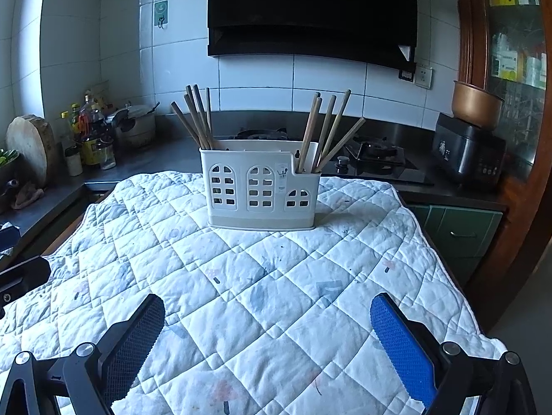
### Hey, how wide's the white slotted utensil holder located at 253,186, in metres? Reply in plain English.
Approximately 0.187 metres.

### depth of the quilted white cloth located at 267,338
(in metres) Reply in plain English.
About 0.268 metres.

### Based on this photo, what's the distance between the white slotted utensil holder located at 253,186 and the wooden-handled utensil located at 357,126, in metres? Reply in plain English.
Straight line: 0.185 metres.

